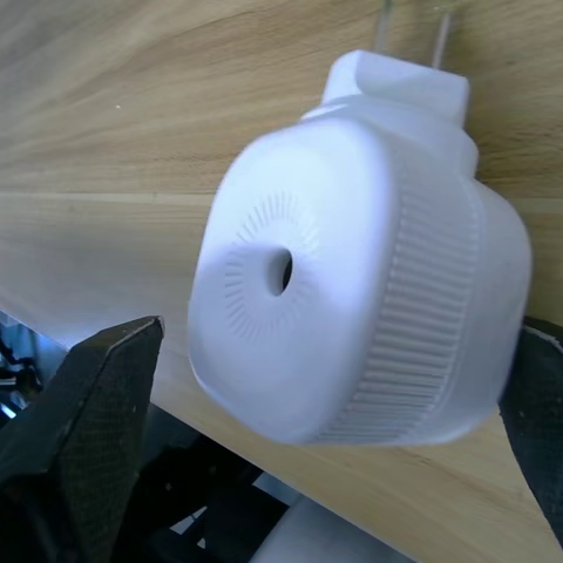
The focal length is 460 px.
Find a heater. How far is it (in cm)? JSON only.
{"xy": [374, 293], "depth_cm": 7.1}
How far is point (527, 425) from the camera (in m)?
0.080
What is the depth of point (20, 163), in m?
0.334
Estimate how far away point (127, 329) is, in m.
0.093
